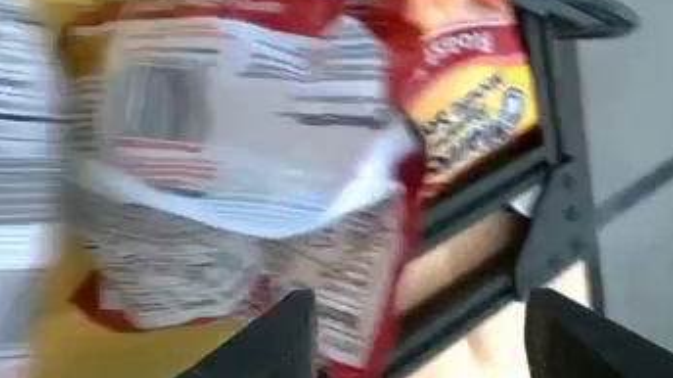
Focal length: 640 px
[INFO] fingertips to the silvery-and-red packet at x=237, y=159: 3 inches
